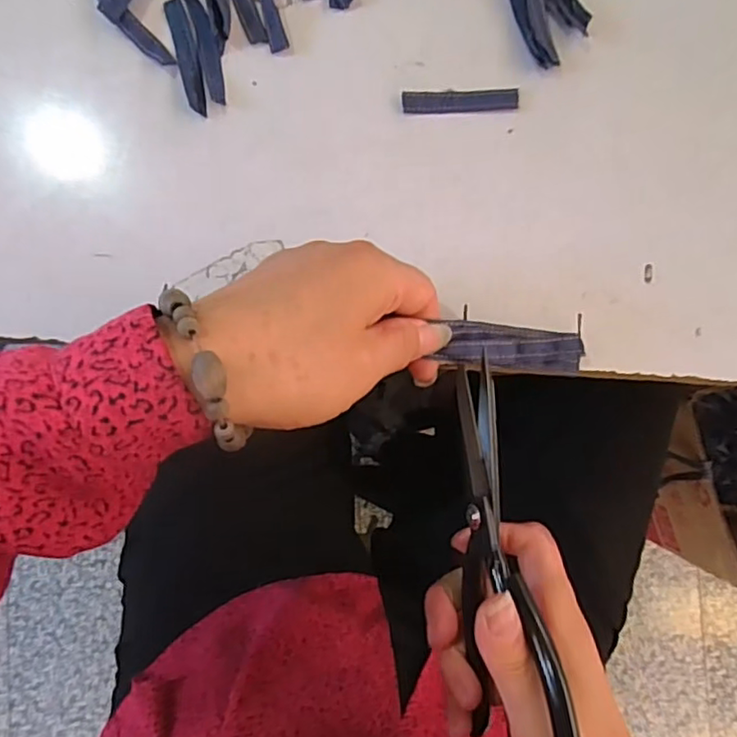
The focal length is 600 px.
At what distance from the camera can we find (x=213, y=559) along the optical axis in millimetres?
544

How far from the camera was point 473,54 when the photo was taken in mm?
295

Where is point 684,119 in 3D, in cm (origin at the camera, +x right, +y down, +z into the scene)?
(16.0, -12.7, 29.8)

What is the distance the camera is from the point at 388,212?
0.29m

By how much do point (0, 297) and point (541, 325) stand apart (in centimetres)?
25.9

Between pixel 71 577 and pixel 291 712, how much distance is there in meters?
0.84

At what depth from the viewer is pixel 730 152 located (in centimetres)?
29.9

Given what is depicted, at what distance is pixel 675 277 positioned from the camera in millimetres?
297

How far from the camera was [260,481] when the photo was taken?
1.907 feet

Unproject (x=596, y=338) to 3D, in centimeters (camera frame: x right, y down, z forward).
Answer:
(11.2, -1.5, 29.3)

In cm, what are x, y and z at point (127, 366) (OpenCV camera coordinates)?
(-7.4, -0.1, 18.5)

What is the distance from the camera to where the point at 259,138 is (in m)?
0.29

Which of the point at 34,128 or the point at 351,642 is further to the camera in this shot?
the point at 351,642

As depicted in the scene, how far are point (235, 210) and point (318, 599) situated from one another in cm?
29.9

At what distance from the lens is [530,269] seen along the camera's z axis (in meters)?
0.29

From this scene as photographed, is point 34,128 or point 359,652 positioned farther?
point 359,652

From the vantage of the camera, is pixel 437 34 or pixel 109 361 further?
pixel 437 34

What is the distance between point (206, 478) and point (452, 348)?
33.4 cm

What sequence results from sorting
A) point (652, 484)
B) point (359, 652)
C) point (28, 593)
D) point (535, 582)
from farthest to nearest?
point (28, 593)
point (652, 484)
point (359, 652)
point (535, 582)

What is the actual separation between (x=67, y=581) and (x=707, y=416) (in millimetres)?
1124

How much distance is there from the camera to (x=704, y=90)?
300 millimetres

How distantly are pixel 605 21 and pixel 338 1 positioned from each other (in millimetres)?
135

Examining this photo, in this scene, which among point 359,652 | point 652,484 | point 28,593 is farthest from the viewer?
point 28,593
